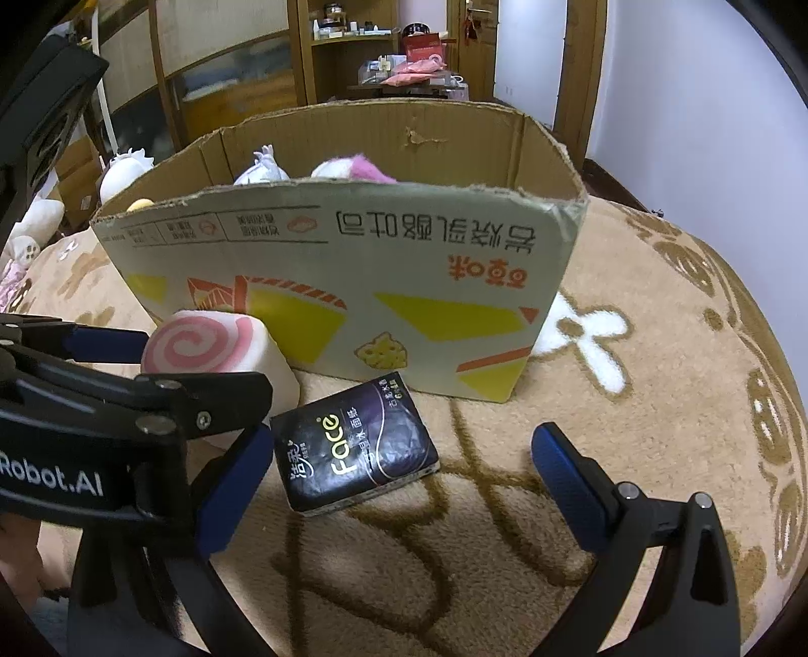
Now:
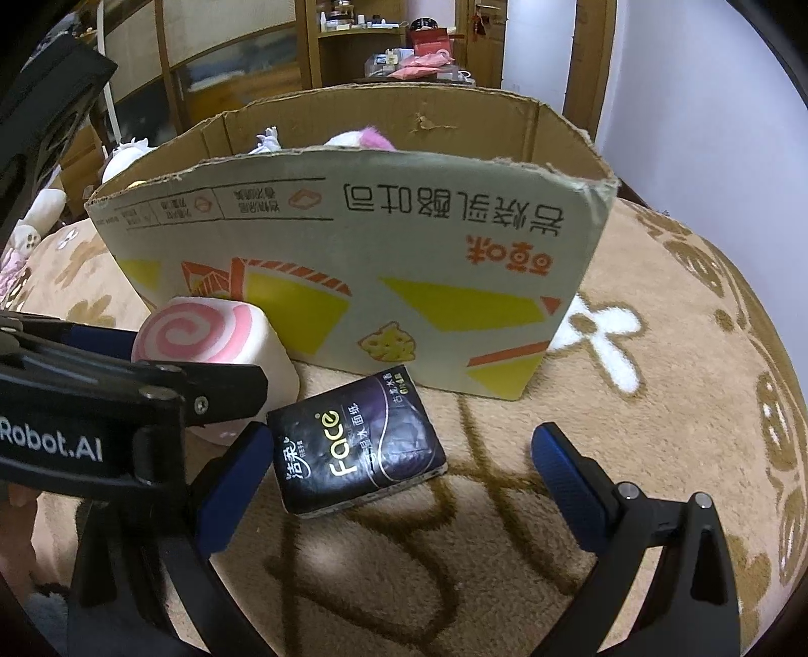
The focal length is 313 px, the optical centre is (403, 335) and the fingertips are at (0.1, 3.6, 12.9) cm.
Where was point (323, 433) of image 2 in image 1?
[324, 435]
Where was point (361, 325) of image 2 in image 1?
[357, 335]
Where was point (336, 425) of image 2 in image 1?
[336, 428]
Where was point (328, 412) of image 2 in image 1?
[328, 416]
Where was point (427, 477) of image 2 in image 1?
[421, 475]
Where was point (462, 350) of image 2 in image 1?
[451, 357]
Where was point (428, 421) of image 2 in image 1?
[421, 423]
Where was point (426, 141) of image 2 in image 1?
[417, 155]
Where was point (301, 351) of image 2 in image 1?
[301, 360]
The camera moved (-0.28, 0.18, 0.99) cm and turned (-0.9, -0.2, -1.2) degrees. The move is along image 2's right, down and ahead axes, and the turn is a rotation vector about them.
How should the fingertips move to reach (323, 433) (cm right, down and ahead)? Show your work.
Same point in image 1: (324, 435)
Lens distortion: small
Corrected for the turn = (324, 435) rotated by (0.9, 0.2, 1.2) degrees = (324, 428)
Parallax in y = 428 − 433 = -5 px, too small to triangulate
Depth ≈ 11.1 cm
Right of the camera ≈ -3.0 cm
Down from the camera ≈ 3.7 cm
From the fingertips = (right, down, depth) − fingertips = (-3.0, 3.7, 11.1) − (0.1, 3.6, 12.9) = (-3.1, 0.1, -1.8) cm
If I closed now, would that point be between the fingertips? maybe
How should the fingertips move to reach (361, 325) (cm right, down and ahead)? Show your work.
Same point in image 1: (357, 335)
Lens distortion: small
Corrected for the turn = (357, 335) rotated by (0.9, 0.2, 1.2) degrees = (358, 329)
Parallax in y = 329 − 325 = 4 px, too small to triangulate
Depth ≈ 11.8 cm
Right of the camera = (x − centre x) × depth / focal length = (361 − 403) × 11.8 / 313 = -1.6 cm
Down from the camera = (y − centre y) × depth / focal length = (325 − 335) × 11.8 / 313 = -0.4 cm
From the fingertips = (right, down, depth) − fingertips = (-1.6, -0.4, 11.8) − (0.1, 3.6, 12.9) = (-1.7, -4.0, -1.1) cm
If I closed now, would that point be between the fingertips? no
